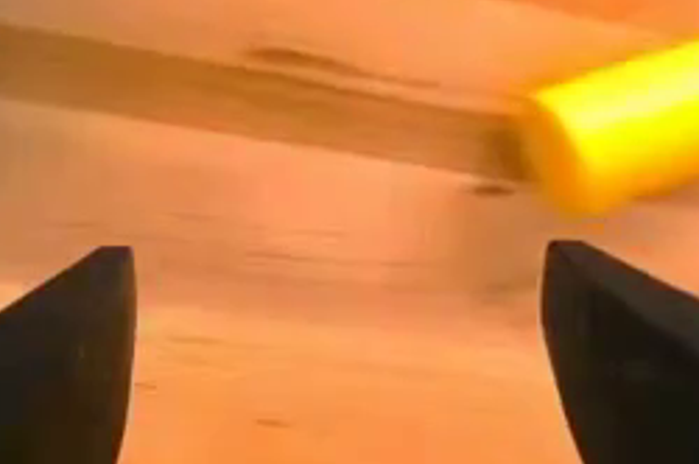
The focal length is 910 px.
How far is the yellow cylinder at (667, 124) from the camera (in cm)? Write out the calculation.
Actual span ≈ 3.2 cm
Edge pixels: (643, 52), (687, 182)
Apparent span = √((687 - 643)² + (182 - 52)²) = 137 px
Distance from the camera = focal length × actual span / apparent span = 910 × 3.2 / 137 = 21.3 cm
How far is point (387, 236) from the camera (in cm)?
23.1
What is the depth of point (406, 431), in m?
0.236
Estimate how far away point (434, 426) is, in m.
0.237
